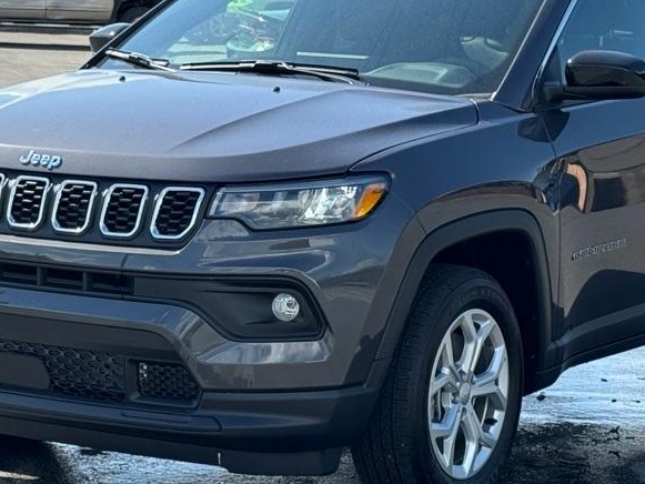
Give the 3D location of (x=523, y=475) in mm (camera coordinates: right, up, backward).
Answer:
(682, -793, -5943)

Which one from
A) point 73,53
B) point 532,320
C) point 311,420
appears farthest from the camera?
point 73,53

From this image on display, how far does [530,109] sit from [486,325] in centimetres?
75

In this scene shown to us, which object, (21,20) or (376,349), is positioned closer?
(376,349)

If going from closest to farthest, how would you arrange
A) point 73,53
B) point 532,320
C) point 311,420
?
point 311,420, point 532,320, point 73,53

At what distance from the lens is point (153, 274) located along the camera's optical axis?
4.69 metres

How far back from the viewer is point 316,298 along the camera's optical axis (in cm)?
470

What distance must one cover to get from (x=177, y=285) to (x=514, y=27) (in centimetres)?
175

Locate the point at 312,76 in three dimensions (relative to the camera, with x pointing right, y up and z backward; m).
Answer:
(-0.03, 0.54, -5.73)

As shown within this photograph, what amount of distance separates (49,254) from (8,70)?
20.7 metres

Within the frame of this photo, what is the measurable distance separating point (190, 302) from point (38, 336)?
0.45 m

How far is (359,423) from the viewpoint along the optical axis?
4.85 m

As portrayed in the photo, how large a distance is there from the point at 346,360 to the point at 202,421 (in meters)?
0.42

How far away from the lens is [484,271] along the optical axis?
553cm

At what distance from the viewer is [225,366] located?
4.69m

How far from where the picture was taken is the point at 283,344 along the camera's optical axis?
15.5 feet

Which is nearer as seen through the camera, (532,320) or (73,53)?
(532,320)

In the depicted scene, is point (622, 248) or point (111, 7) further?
point (111, 7)

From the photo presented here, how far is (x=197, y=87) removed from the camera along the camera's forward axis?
5.52 metres

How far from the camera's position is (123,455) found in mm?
6003

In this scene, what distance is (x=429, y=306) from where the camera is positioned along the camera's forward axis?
199 inches

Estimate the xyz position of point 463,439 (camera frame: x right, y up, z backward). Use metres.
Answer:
(0.43, -0.60, -5.35)

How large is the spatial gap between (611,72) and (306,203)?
4.33 ft
